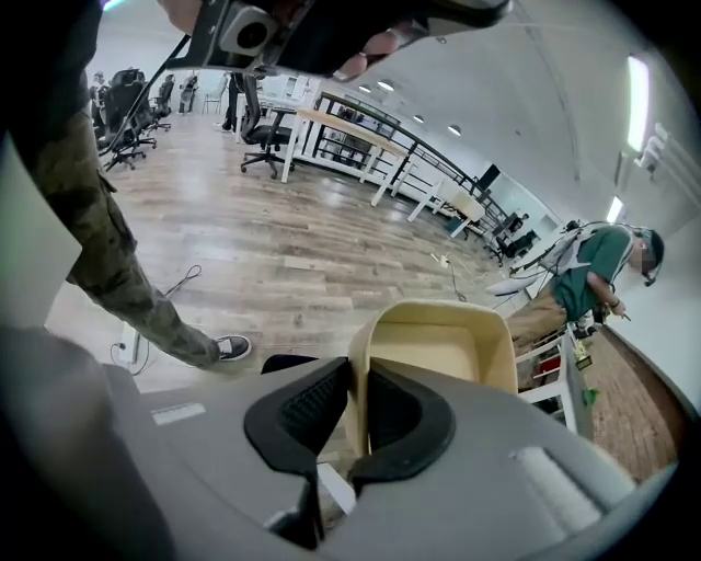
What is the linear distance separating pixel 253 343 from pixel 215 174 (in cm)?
175.5

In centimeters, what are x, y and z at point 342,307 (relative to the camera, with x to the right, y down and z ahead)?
(-4.9, 20.5, 100.8)

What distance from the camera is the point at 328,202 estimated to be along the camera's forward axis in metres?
1.691

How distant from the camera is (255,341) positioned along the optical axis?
2.288 ft

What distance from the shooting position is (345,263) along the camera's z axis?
1246mm

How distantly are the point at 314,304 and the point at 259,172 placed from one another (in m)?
1.681

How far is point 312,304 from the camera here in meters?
0.941

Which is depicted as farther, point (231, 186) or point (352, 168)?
point (352, 168)

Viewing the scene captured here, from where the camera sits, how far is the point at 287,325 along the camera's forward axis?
80.7 centimetres

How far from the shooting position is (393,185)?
2.678 metres

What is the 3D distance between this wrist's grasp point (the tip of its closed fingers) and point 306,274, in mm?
978

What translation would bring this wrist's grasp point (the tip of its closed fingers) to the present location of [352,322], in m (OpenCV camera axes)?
(0.018, 0.238, 0.863)

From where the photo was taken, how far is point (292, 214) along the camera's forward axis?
1.351m

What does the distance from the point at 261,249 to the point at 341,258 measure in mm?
578

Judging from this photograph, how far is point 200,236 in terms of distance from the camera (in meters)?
0.868

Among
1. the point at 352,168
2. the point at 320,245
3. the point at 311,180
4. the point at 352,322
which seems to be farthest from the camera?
the point at 352,168

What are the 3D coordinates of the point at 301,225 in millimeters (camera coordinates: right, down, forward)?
(-401, -407, 1308)

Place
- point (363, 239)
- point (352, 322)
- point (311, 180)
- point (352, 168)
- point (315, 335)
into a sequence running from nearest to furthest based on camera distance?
point (315, 335) → point (352, 322) → point (363, 239) → point (311, 180) → point (352, 168)

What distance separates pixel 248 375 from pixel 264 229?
958 mm

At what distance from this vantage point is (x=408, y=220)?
225.8 centimetres

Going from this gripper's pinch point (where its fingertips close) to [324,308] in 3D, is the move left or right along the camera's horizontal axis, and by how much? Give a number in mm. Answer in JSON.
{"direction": "left", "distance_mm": 144}

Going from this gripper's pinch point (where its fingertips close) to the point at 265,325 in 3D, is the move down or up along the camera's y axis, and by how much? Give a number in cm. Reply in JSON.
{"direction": "down", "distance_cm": 20.8}

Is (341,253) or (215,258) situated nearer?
(215,258)

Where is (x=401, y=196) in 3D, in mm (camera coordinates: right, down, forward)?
(954, -1448, 2847)

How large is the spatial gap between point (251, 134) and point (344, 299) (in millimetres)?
1851

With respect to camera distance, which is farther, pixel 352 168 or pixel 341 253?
pixel 352 168

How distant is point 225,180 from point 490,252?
5635 mm
